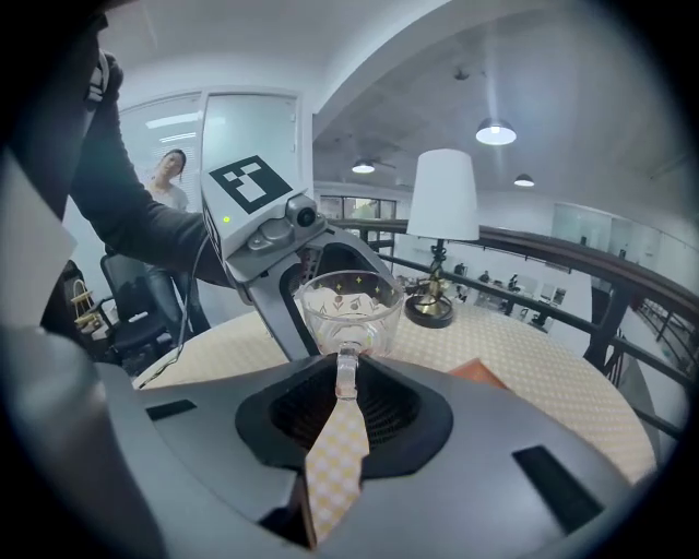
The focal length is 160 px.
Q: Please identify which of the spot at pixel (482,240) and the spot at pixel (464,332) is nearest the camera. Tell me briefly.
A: The spot at pixel (464,332), it seems.
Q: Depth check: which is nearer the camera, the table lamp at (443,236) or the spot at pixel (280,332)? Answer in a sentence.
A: The spot at pixel (280,332) is closest.
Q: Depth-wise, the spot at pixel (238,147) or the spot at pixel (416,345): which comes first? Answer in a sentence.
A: That would be the spot at pixel (416,345).
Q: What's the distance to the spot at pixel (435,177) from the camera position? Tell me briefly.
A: 277 millimetres.
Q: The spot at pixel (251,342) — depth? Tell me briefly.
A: Somewhere near 326 millimetres.
